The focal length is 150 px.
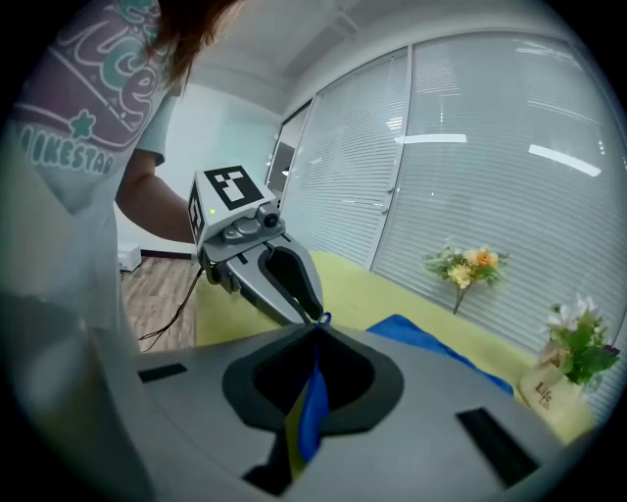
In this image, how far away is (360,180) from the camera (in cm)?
72.6

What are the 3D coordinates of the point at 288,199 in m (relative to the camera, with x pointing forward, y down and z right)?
(1.337, -0.484, -0.278)

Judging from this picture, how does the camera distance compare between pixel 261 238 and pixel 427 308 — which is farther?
pixel 427 308

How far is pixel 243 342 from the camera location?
6.5cm

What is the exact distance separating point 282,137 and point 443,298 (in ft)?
8.660

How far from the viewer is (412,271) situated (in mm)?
503

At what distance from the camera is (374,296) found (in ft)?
1.215

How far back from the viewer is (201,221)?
112mm

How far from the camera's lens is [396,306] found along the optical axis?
0.340 meters

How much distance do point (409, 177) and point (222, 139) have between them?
229.6 centimetres

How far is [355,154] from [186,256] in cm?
238.2

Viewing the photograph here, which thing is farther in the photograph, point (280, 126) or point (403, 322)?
point (280, 126)

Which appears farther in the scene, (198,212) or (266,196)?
(266,196)

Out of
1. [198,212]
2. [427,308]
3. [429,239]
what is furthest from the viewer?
[429,239]

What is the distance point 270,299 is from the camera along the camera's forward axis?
0.414 feet

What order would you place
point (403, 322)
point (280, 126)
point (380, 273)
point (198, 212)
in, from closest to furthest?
point (198, 212) < point (403, 322) < point (380, 273) < point (280, 126)

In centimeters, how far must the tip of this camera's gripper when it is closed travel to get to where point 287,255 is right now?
8.9

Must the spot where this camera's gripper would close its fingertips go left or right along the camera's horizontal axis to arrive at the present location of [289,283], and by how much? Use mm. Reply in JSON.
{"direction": "left", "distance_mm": 30}

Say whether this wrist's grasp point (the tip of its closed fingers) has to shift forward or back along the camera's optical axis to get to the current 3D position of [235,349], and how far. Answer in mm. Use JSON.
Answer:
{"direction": "back", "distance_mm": 49}

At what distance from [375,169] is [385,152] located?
9.8cm

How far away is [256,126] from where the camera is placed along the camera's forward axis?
1688 mm

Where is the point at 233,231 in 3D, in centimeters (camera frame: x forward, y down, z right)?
(13.6, -1.9, -8.5)

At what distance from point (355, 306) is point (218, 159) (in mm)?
2348

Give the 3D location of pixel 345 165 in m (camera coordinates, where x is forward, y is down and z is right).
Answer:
(0.820, -0.523, 0.167)

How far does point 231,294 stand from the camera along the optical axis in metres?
0.224

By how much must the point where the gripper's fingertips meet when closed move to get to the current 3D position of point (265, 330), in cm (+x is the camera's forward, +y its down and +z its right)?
(7.0, 5.4, -6.4)

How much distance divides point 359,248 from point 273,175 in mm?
1998
